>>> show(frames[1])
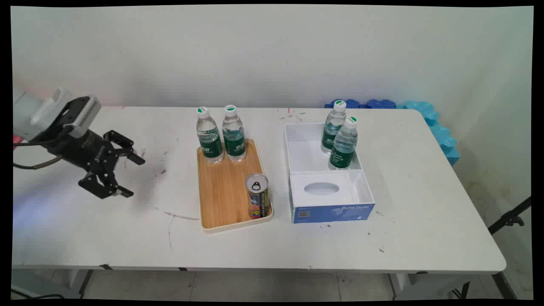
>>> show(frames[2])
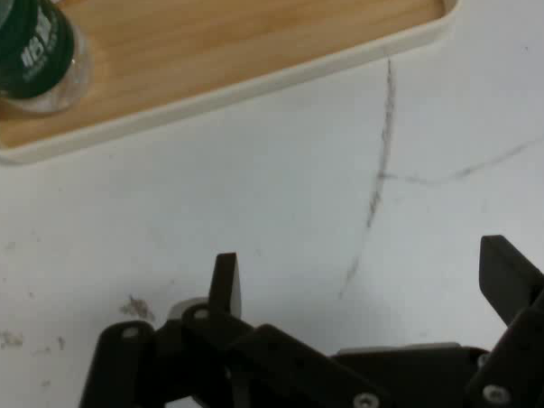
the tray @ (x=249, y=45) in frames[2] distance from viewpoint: 36.6 centimetres
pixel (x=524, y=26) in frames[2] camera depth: 35.7 centimetres
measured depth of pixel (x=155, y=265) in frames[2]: 34.4 centimetres
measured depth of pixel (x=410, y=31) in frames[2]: 34.8 centimetres
